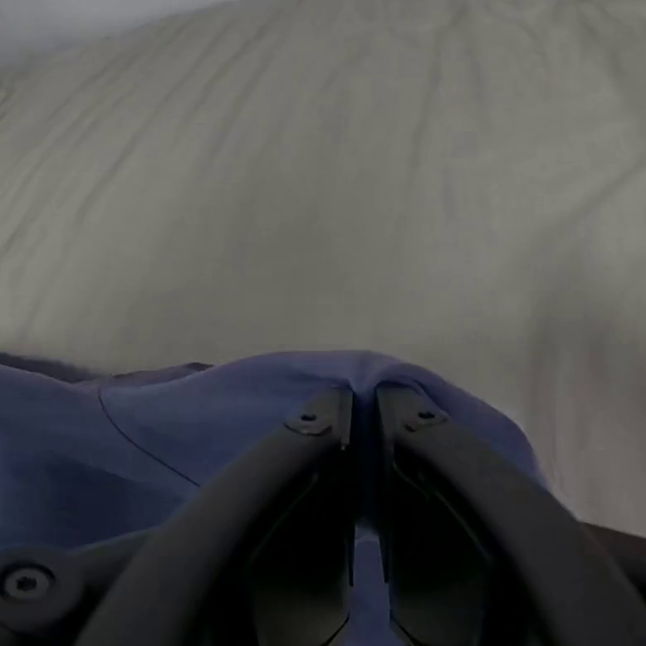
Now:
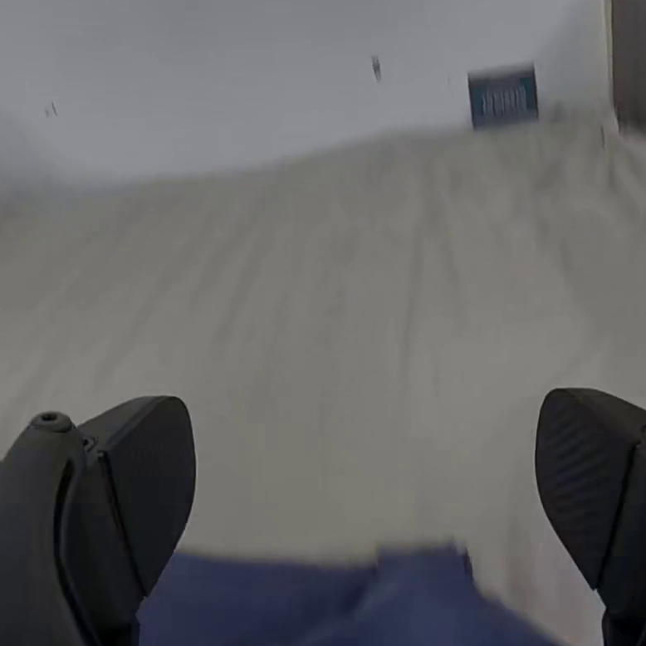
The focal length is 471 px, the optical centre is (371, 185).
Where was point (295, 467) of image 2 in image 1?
[270, 299]
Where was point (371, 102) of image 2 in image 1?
out of view
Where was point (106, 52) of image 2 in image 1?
out of view
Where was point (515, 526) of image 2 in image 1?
[537, 390]
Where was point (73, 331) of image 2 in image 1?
[63, 171]
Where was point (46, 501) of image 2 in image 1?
on the gripper
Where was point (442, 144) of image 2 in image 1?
out of view
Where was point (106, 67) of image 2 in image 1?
out of view
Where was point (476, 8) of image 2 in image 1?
out of view
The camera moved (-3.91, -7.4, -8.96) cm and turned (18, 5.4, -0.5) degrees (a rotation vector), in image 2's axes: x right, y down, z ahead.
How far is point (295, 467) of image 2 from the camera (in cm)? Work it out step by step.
In image 1: (270, 299)
Lens distortion: too large to triangulate
Estimated depth ≈ 39.1 cm
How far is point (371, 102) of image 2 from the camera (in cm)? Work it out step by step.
In image 1: out of view, so can't triangulate
Estimated depth ≈ 118.3 cm
